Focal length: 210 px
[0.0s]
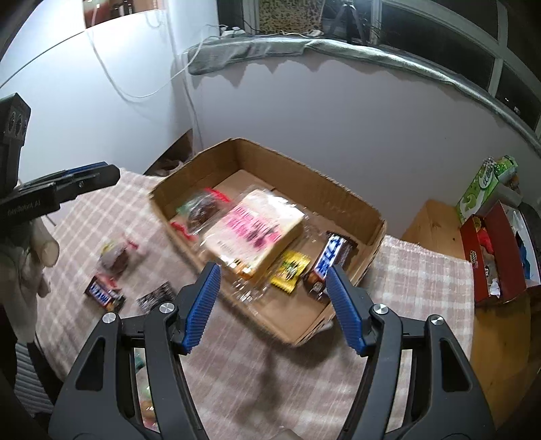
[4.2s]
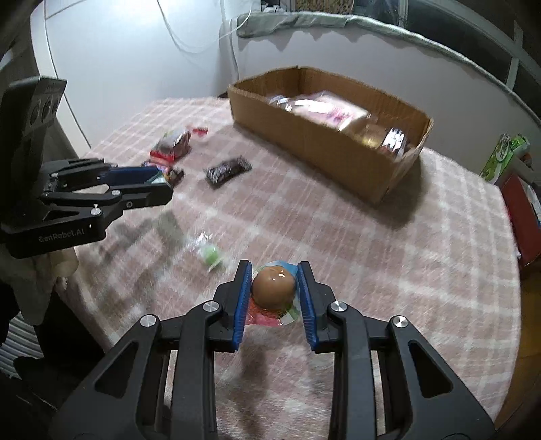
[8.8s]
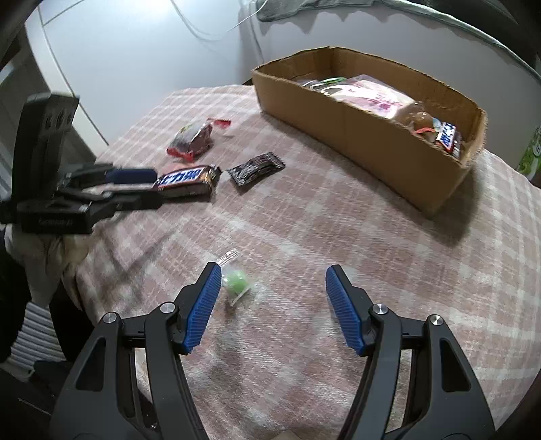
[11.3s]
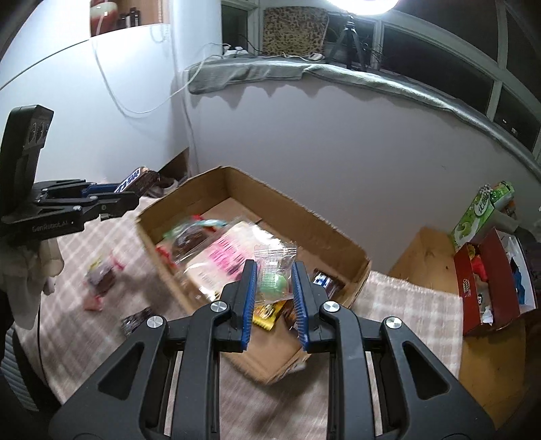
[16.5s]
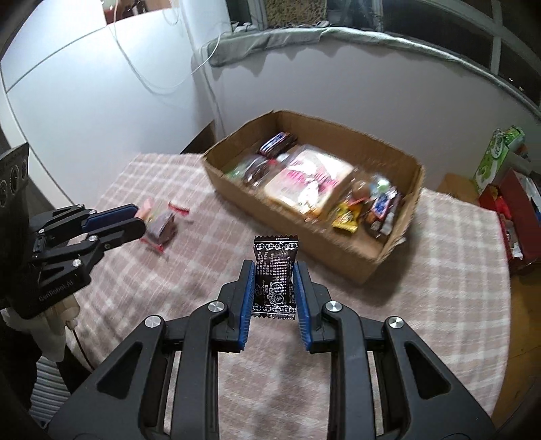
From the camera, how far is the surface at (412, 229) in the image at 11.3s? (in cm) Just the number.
65.5
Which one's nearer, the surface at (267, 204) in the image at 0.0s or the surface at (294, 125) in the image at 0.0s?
surface at (267, 204) in the image at 0.0s
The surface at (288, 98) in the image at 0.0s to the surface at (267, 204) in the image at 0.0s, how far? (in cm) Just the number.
45.8
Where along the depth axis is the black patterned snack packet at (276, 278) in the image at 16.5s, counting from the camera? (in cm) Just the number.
11.9
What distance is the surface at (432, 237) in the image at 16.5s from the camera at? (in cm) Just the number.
21.0
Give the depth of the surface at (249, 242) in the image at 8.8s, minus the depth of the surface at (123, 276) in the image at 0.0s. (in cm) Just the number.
-7.6
